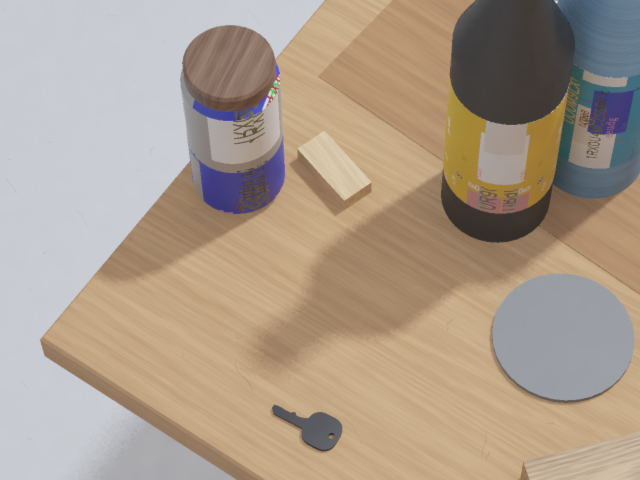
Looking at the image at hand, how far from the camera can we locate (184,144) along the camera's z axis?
2.531 metres

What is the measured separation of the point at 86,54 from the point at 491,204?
50.71 inches

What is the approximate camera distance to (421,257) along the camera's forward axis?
1.432 metres

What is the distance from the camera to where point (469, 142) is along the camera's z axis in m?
1.340

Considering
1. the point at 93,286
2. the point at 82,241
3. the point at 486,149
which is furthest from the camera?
the point at 82,241

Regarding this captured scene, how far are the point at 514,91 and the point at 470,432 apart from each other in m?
0.237

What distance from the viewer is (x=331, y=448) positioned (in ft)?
4.469

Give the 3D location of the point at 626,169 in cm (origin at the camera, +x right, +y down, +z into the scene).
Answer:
(21.0, -4.8, 143.0)

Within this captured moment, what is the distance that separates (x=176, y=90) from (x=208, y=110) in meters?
1.237

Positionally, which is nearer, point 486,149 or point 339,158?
point 486,149

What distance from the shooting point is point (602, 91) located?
1337 mm

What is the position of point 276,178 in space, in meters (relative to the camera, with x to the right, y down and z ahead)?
(-0.030, -0.042, 1.432)

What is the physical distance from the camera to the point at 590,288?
1414 mm

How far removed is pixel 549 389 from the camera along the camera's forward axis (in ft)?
4.520

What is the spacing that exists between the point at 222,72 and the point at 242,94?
21 mm

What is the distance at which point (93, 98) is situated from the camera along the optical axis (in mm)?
2565

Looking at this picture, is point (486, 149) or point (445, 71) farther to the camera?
point (445, 71)
